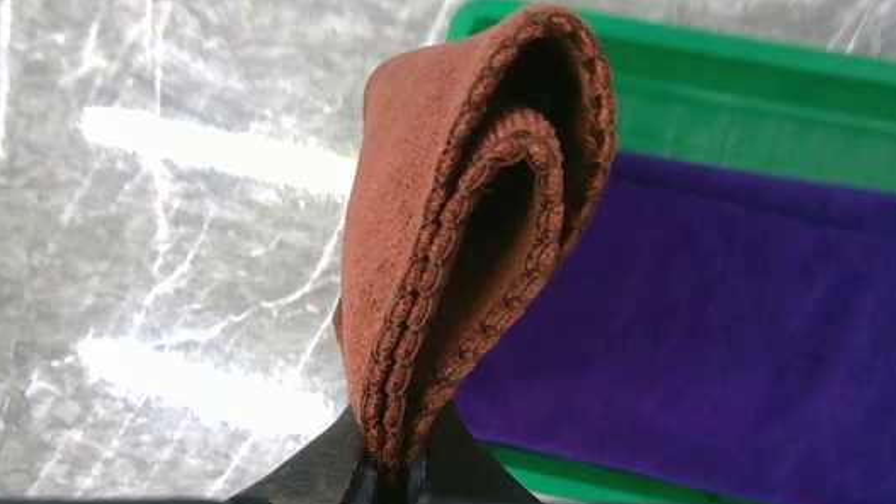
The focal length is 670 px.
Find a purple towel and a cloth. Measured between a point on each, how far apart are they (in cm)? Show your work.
Purple towel: pixel (745, 336), depth ≈ 34.4 cm
Cloth: pixel (488, 143), depth ≈ 9.0 cm
Gap in the image plane ≈ 16.1 cm
Depth gap = 34.4 − 9.0 = 25.4 cm
Distance = √(gap in the image plane² + depth gap²) = √(16.1² + 25.4²) = 30.1 cm
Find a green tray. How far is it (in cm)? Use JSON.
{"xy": [721, 101], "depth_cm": 37.7}
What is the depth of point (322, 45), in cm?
40.5
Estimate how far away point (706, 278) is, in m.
0.342
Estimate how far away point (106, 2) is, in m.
0.419
